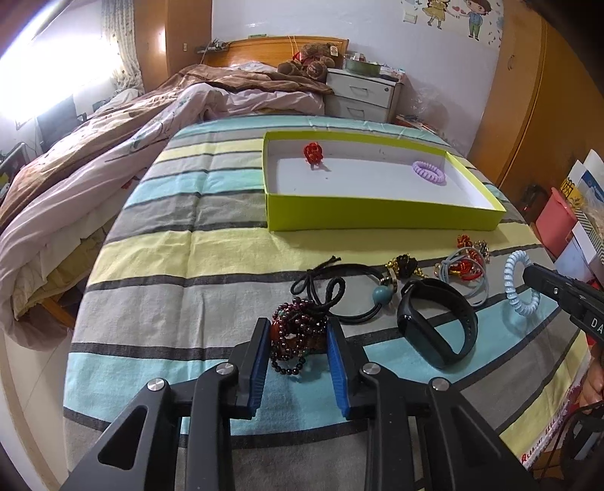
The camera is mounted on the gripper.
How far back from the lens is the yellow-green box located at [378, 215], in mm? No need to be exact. 179 mm
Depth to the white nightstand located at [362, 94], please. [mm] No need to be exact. 996 mm
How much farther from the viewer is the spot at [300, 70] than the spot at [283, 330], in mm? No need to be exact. 934 mm
